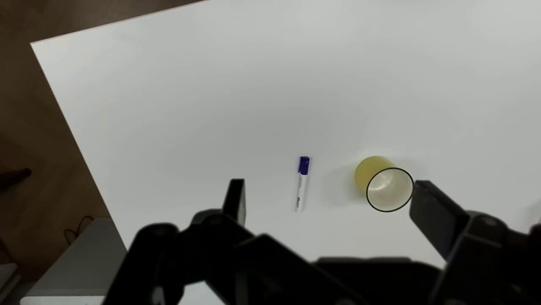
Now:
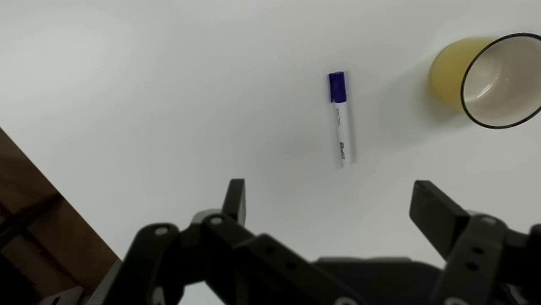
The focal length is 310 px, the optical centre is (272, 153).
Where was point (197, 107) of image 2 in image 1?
[215, 156]
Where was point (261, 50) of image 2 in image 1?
[265, 134]
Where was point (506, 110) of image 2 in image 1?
[388, 202]
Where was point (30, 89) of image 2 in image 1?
[108, 119]
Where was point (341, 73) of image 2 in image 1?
[308, 158]
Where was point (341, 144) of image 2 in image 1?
[298, 198]
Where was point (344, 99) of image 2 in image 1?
[306, 173]
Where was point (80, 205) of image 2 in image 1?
[111, 200]
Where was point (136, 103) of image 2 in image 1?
[177, 145]
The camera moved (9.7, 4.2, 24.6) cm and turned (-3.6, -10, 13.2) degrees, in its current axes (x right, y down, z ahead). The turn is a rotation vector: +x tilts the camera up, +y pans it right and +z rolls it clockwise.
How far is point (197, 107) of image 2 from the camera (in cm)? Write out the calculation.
Match in image 1: (215, 156)
Lens distortion: small
With the camera's turn undone = (215, 156) rotated by (3.6, 10, -13.2) degrees = (269, 143)
Shift in x = 269 - 197 = 72 px
Pixels from centre = 269 - 272 = -3 px
Depth = (focal length * move right - pixels from centre * move ahead) / shift = (310 * 9.7 - (-3) * 24.6) / 72 = (3007 - (-73.8)) / 72 = 3080.8 / 72 = 42.8 cm
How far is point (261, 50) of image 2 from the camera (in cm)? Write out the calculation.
Match in image 1: (265, 134)
Lens distortion: small
With the camera's turn undone = (265, 134) rotated by (3.6, 10, -13.2) degrees = (313, 110)
Shift in y = 110 - 50 = 60 px
Pixels from centre = 110 - 153 = -43 px
Depth = (focal length * move down - pixels from centre * move ahead) / shift = (310 * 4.2 - (-43) * 24.6) / 60 = (1302 - (-1057.8)) / 60 = 2359.8 / 60 = 39.3 cm
